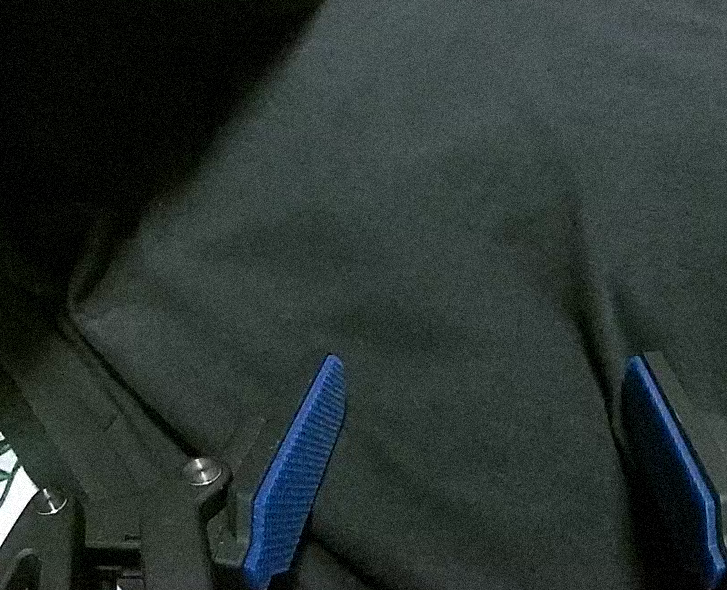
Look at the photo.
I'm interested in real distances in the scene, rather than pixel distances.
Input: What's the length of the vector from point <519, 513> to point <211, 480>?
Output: 7.5 cm
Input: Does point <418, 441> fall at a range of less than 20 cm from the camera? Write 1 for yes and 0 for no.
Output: 1
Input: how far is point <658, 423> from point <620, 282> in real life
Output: 6.2 cm
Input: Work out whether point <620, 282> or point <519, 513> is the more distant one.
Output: Point <620, 282>
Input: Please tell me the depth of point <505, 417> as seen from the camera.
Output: 14.1 cm
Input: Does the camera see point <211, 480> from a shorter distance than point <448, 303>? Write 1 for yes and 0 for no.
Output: 1
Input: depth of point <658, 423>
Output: 9.9 cm
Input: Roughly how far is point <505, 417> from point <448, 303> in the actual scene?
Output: 3.9 cm
